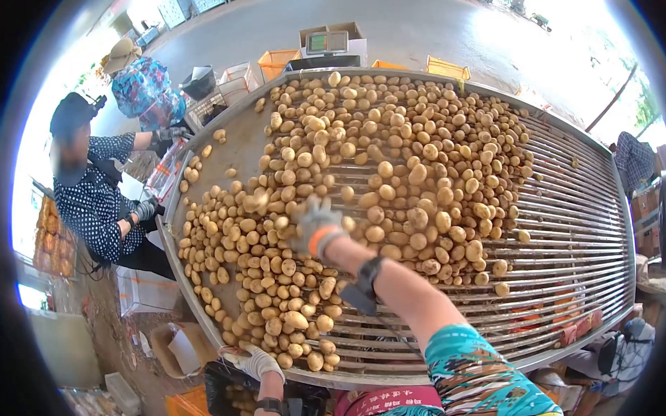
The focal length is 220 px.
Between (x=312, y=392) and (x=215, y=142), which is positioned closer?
(x=312, y=392)

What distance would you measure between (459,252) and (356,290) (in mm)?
285

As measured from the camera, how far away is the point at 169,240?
23.76 inches

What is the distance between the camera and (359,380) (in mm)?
374

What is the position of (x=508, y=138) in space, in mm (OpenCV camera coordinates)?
(593, -252, 537)

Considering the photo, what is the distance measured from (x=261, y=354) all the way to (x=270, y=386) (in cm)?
9.1

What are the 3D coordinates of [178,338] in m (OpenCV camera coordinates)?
(-1.089, 0.867, 1.004)

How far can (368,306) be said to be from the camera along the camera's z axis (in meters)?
0.334

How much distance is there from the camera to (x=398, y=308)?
11.43 inches

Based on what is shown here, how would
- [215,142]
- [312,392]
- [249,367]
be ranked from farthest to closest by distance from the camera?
1. [215,142]
2. [312,392]
3. [249,367]

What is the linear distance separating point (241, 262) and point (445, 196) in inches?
21.57

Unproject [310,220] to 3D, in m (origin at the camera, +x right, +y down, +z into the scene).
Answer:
(-0.050, 0.028, 0.477)

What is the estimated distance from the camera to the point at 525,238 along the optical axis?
436 millimetres

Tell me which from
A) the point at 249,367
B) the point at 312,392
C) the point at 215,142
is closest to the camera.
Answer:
the point at 249,367

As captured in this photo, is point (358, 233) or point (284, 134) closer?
point (358, 233)

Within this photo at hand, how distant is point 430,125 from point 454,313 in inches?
21.86

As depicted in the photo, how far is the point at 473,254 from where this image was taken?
424mm

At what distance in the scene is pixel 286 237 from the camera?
520mm

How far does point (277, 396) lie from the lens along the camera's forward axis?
0.303m

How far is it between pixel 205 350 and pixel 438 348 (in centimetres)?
133.3

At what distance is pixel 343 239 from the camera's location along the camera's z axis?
15.91 inches

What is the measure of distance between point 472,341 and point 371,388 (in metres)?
0.331
